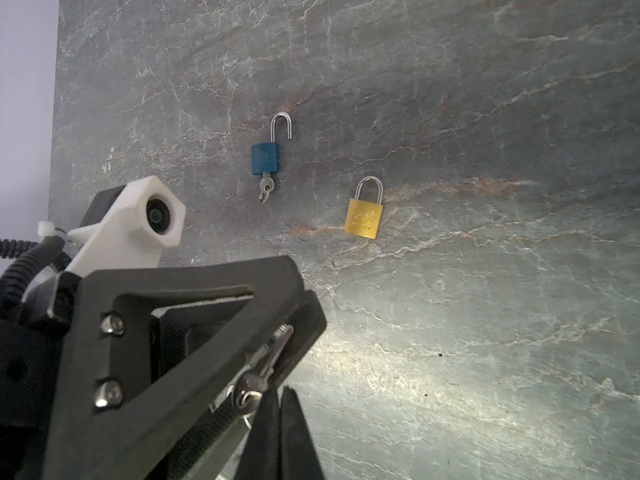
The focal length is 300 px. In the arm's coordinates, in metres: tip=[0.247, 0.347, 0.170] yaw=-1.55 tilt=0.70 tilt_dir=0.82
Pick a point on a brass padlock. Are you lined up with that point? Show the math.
Brass padlock: pixel (364, 213)
Where the gripper would land, going straight down: (381, 303)
Error right in the picture ≈ -0.010 m
Error up in the picture ≈ 0.064 m
Picture right, in the arm's axes = (cos(yaw), sin(yaw)) = (cos(-1.55), sin(-1.55)) = (0.021, -1.000)
Picture up, in the arm's axes = (-sin(yaw), cos(yaw)) = (1.000, 0.021)
Move = error right * picture right + error up * picture up = -0.010 * (0.021, -1.000) + 0.064 * (1.000, 0.021) = (0.064, 0.011) m
Target = tip + move = (0.247, 0.347) + (0.064, 0.011) = (0.311, 0.358) m
Length of the move = sqrt(0.064^2 + 0.011^2) = 0.065 m
Lined up (within 0.02 m)? 0.065 >= 0.02, so no
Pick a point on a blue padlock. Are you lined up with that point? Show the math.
Blue padlock: pixel (265, 150)
Where the gripper would land, going straight down: (381, 303)
Error right in the picture ≈ -0.096 m
Error up in the picture ≈ 0.119 m
Picture right, in the arm's axes = (cos(yaw), sin(yaw)) = (cos(-1.55), sin(-1.55)) = (0.021, -1.000)
Picture up, in the arm's axes = (-sin(yaw), cos(yaw)) = (1.000, 0.021)
Move = error right * picture right + error up * picture up = -0.096 * (0.021, -1.000) + 0.119 * (1.000, 0.021) = (0.117, 0.098) m
Target = tip + move = (0.247, 0.347) + (0.117, 0.098) = (0.364, 0.445) m
Length of the move = sqrt(0.117^2 + 0.098^2) = 0.153 m
Lined up (within 0.02 m)? 0.153 >= 0.02, so no
